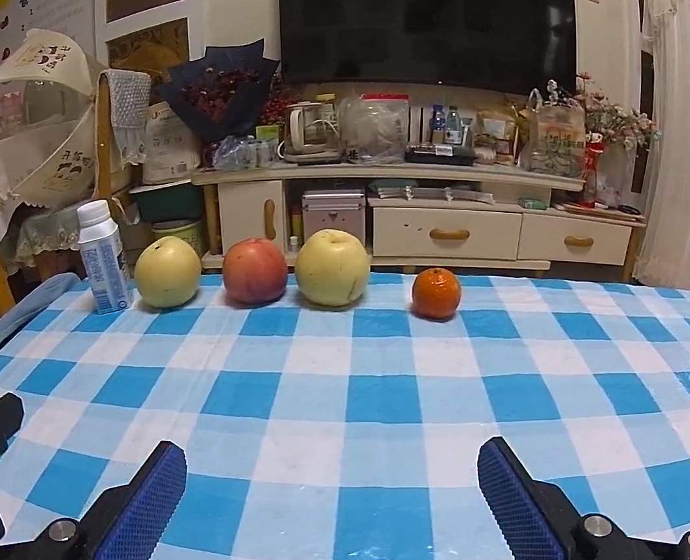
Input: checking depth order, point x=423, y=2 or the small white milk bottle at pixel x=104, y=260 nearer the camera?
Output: small white milk bottle at pixel x=104, y=260
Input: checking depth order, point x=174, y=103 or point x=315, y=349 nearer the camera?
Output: point x=315, y=349
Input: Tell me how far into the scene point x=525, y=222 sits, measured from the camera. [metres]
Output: 1.39
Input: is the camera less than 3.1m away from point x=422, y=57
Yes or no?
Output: yes
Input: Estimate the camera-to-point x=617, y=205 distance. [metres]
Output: 1.43
